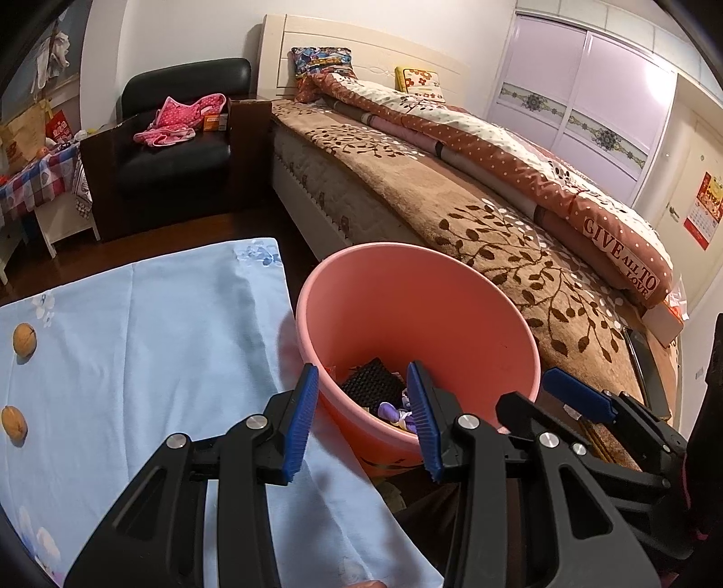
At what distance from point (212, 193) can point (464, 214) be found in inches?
43.75

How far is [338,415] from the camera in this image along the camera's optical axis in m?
0.171

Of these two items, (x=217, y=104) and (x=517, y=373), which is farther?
(x=217, y=104)

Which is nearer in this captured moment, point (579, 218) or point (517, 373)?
point (517, 373)

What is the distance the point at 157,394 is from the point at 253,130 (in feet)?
3.861

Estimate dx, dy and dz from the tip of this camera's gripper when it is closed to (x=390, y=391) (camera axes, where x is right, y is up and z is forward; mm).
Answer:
(38, -90, 224)

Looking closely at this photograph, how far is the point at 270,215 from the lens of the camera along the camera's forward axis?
1.224 meters

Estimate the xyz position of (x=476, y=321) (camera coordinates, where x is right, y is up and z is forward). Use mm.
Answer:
(132, -27, 302)

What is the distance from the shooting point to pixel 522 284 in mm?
336

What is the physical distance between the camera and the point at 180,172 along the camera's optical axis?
2.974 ft

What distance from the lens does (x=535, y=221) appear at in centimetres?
47.8

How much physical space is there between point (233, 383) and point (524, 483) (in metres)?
0.198

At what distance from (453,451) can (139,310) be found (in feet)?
0.932

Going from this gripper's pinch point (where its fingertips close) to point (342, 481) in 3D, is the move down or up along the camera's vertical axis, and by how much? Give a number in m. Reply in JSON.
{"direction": "down", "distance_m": 0.083}

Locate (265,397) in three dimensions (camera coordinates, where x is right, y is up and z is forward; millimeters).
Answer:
(-71, -72, 185)

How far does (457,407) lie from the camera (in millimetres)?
86

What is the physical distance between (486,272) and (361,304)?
7.21 inches

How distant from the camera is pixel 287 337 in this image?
0.735ft

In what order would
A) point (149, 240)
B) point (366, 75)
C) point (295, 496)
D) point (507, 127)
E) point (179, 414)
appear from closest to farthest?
point (295, 496) < point (179, 414) < point (149, 240) < point (366, 75) < point (507, 127)

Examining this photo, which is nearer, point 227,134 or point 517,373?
point 517,373

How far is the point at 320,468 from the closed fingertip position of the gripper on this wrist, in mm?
80

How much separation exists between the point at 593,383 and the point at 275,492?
0.352 meters

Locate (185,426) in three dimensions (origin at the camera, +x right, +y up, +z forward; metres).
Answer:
(-0.128, -0.093, 0.156)

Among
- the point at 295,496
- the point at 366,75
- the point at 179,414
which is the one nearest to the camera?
the point at 295,496

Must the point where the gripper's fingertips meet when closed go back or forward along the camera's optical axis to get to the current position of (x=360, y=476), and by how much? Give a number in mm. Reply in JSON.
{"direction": "forward", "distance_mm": 30}

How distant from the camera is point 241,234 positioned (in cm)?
109.4

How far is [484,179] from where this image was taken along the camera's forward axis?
56.2 centimetres
